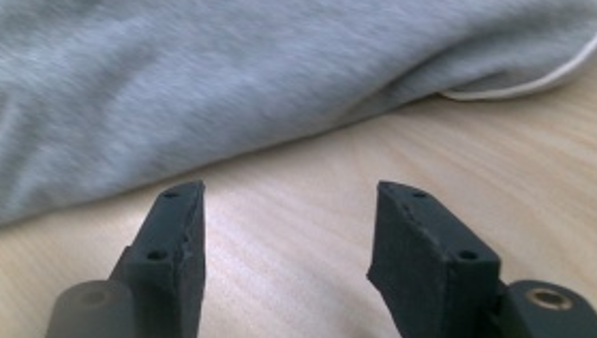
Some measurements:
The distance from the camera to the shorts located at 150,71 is 6.0 in.
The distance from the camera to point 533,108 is 6.7 in.
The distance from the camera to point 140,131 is 5.7 in.
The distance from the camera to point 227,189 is 5.9 in.
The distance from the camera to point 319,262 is 5.4 in.
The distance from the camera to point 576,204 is 5.9 in.
